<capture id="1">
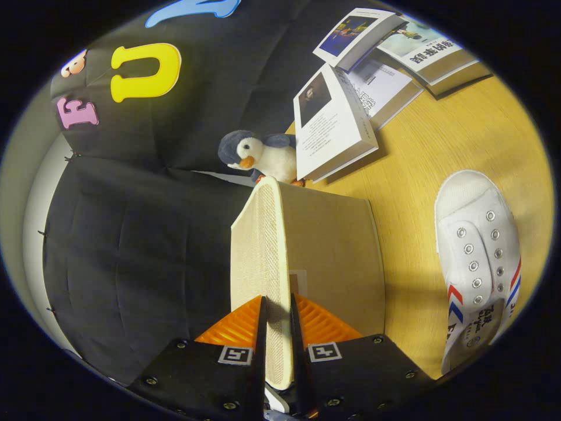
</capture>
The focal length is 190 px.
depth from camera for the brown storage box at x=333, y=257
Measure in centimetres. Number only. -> 19.3
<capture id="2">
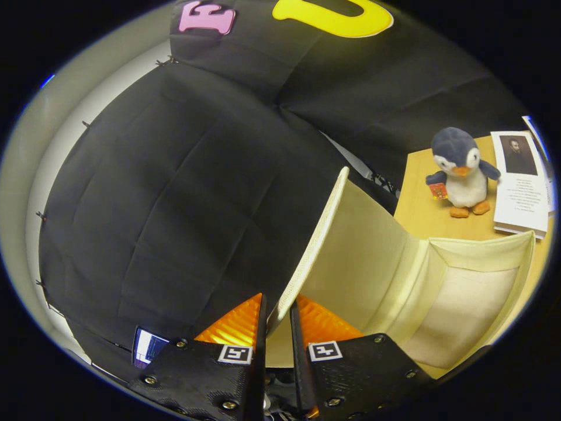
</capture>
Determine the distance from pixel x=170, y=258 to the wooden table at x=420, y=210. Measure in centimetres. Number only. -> 89.8
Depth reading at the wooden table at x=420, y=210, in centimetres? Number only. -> 46.8
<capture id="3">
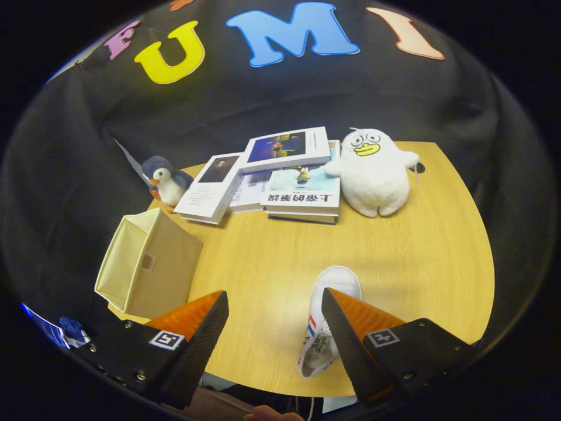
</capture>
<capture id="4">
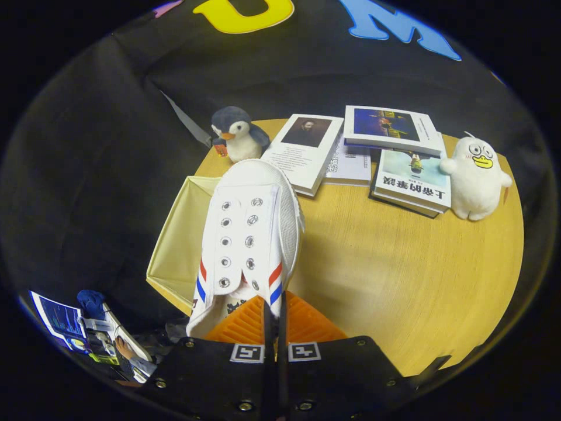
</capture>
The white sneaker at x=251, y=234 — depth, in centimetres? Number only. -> 12.9
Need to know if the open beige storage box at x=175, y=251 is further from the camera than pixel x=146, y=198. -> No
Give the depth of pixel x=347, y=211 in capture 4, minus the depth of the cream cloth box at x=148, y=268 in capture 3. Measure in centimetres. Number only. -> 12.1
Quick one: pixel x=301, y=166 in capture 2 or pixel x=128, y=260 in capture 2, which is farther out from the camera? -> pixel x=301, y=166 in capture 2
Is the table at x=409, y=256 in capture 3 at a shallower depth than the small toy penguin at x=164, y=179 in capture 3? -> Yes
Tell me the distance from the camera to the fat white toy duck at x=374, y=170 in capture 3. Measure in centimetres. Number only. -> 31.3
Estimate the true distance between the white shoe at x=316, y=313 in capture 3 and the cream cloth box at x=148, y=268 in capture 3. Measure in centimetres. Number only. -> 33.1
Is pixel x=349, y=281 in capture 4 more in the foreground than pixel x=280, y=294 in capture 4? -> No
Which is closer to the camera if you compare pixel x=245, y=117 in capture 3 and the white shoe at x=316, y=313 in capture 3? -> white shoe at x=316, y=313 in capture 3
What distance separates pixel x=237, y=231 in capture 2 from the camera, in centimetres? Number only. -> 75.2
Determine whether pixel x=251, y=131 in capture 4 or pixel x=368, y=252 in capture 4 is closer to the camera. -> pixel x=368, y=252 in capture 4
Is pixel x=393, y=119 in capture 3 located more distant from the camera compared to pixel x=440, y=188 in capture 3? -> Yes
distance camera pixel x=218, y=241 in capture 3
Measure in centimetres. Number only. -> 49.4
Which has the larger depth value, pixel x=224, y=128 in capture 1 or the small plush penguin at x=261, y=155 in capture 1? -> pixel x=224, y=128 in capture 1
